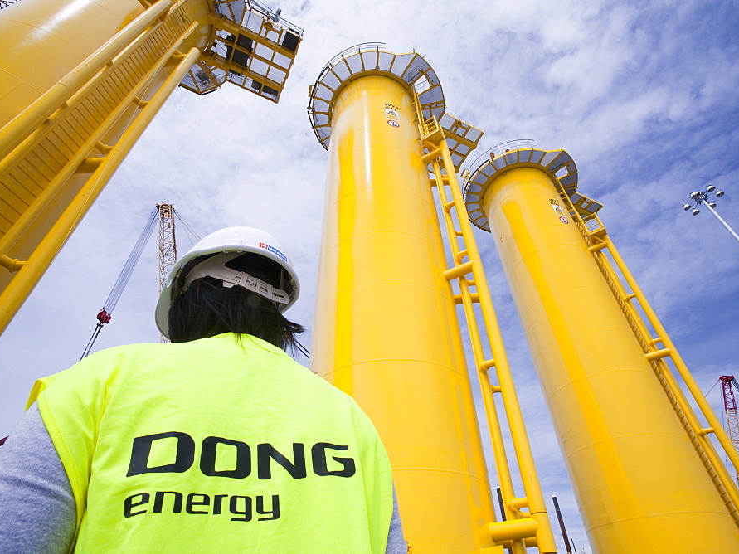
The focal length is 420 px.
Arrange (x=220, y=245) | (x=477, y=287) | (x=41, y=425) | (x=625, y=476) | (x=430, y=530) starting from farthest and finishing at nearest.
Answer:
1. (x=625, y=476)
2. (x=477, y=287)
3. (x=430, y=530)
4. (x=220, y=245)
5. (x=41, y=425)

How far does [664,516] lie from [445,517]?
625 cm

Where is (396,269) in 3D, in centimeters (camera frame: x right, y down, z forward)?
(38, -10, 595)

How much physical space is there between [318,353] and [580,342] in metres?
7.49

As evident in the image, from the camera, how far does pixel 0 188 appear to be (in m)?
4.23

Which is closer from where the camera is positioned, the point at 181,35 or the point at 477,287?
the point at 477,287

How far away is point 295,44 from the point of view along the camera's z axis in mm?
12152

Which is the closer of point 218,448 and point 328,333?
point 218,448

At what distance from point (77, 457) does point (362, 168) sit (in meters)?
7.14

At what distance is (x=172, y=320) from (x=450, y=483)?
11.5 feet

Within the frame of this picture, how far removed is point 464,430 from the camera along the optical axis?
4.80 metres

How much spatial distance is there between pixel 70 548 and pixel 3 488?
0.19m

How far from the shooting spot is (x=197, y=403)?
1.15 meters

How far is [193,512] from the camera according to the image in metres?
0.97

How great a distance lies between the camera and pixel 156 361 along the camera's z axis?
1.20 metres

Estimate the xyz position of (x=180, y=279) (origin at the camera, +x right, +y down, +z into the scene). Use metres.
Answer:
(-0.92, 0.01, 2.07)

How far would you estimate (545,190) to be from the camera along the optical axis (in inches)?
576

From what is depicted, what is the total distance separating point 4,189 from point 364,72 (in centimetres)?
826

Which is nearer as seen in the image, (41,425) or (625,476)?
(41,425)

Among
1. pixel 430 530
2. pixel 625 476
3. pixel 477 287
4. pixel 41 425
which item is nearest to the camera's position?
pixel 41 425

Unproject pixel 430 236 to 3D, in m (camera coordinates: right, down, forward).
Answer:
(1.02, -0.66, 6.96)

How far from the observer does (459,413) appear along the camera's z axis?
16.0 ft

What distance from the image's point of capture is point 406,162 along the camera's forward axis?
795cm
